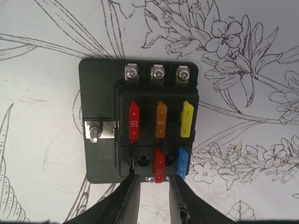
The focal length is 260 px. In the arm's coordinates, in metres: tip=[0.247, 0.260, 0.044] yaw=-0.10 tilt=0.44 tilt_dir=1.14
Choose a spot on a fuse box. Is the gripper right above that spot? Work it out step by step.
Fuse box: pixel (137, 129)
Going straight down, the gripper lands at: (145, 168)
Offset right in the picture: about -0.005 m
Offset up in the picture: about 0.029 m
Picture right, in the arm's axes = (cos(yaw), sin(yaw)) = (cos(-0.10), sin(-0.10)) = (0.995, -0.100)
Picture up, in the arm's axes = (-sin(yaw), cos(yaw)) = (0.100, 0.995)
Move = offset right * picture right + offset up * picture up = -0.005 * (0.995, -0.100) + 0.029 * (0.100, 0.995) = (-0.002, 0.029) m
Goal = tip + move = (0.247, 0.260) + (-0.002, 0.029) = (0.245, 0.289) m
Distance to move = sqrt((-0.002)^2 + 0.029^2) = 0.029 m
Lined up (within 0.02 m)? 0.029 >= 0.02, so no
